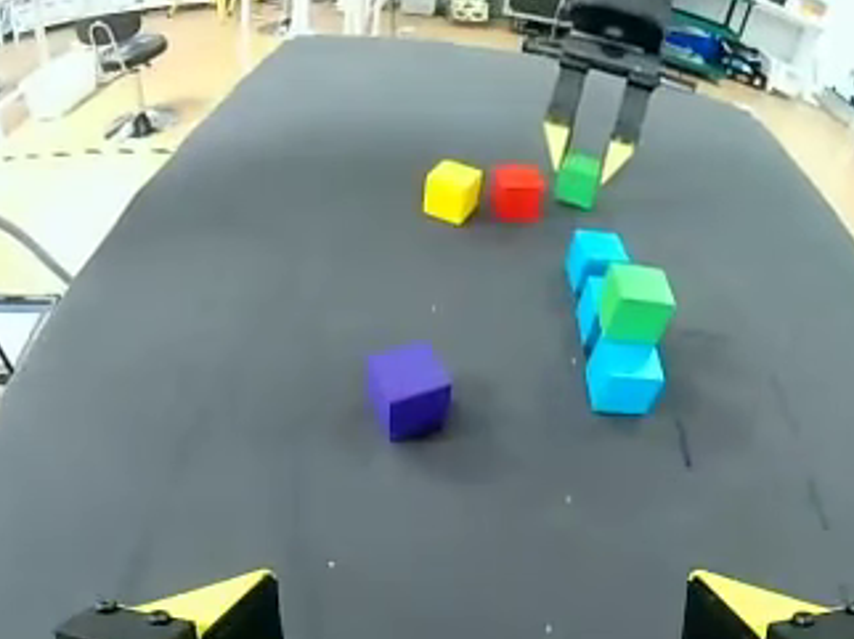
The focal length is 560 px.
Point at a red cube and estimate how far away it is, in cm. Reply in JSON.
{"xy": [518, 184], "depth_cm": 37.5}
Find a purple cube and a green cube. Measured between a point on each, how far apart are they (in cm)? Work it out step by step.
Purple cube: pixel (407, 377), depth ≈ 24.7 cm
Green cube: pixel (635, 311), depth ≈ 27.0 cm
Offset in the image plane ≈ 11.3 cm
Depth offset = 27.0 - 24.7 = 2.3 cm
Total distance = √(offset in the image plane² + depth offset²) = √(11.3² + 2.3²) = 11.5 cm
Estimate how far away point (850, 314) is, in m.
0.413
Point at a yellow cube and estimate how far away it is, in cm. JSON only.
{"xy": [452, 184], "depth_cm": 36.0}
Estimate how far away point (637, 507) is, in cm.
26.1
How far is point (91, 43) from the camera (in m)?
1.385
